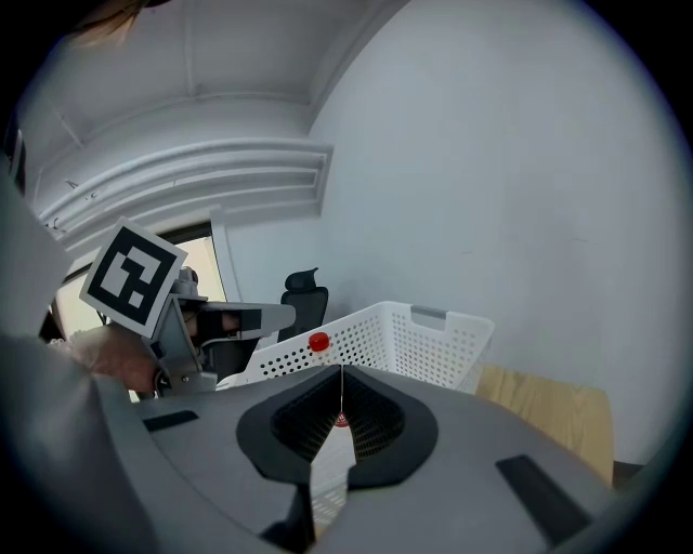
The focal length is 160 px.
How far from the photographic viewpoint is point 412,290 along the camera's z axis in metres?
0.93

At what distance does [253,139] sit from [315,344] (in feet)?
4.54

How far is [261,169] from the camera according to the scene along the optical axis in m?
1.22

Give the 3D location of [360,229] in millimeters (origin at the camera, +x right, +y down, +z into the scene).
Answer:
(84, -371, 1180)

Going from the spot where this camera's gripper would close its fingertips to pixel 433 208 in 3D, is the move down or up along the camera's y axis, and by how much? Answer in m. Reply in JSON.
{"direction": "up", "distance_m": 0.394}

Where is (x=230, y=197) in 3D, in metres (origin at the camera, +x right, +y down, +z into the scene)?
(-1.063, -0.741, 1.191)

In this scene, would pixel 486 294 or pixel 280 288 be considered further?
pixel 280 288

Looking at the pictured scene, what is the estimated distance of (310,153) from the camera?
3.899 feet

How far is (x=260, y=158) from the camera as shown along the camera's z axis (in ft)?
3.38

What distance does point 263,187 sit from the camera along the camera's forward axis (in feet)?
4.41

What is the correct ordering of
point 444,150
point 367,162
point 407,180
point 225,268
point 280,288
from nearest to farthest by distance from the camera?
point 444,150 → point 407,180 → point 367,162 → point 225,268 → point 280,288

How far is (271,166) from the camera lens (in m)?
1.16

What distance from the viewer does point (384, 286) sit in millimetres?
1112

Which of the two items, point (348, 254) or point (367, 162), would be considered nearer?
point (367, 162)

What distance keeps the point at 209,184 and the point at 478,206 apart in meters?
1.89

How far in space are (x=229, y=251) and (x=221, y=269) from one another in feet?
0.56

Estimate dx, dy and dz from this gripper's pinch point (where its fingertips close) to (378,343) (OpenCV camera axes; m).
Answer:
(0.082, 0.107, 0.287)

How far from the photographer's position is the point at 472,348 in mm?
227

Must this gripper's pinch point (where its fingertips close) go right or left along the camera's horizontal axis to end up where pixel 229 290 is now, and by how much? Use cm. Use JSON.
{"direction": "left", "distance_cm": 100.2}

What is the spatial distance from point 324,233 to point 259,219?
2.106ft

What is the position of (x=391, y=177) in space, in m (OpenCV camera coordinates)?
(0.244, -0.583, 0.832)

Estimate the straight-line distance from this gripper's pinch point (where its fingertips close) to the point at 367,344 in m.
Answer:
0.30

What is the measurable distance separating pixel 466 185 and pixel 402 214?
366 mm

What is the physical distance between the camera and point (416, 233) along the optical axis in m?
0.81

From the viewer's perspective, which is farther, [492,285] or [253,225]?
[253,225]

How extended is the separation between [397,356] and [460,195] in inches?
26.74

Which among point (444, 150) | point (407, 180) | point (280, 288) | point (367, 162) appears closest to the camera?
point (444, 150)
